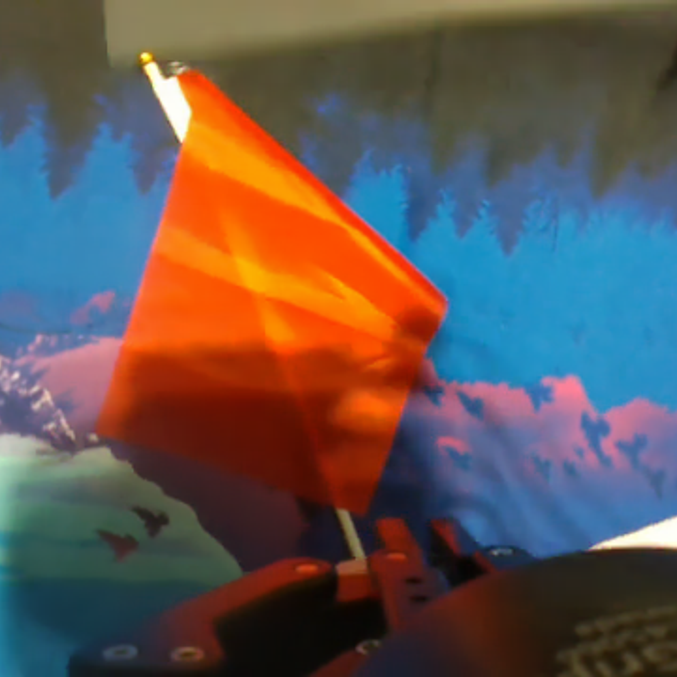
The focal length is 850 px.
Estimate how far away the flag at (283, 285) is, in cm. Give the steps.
Actual size ≈ 14.7 cm
Endpoints: (227, 468), (316, 179)
Apparent size = √((316 − 227)² + (468 − 179)²) = 302 px
Depth = focal length × actual size ÷ apparent size = 850 × 14.7 ÷ 302 = 41.4 cm
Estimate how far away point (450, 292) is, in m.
0.416
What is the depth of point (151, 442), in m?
0.413
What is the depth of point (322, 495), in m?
0.426
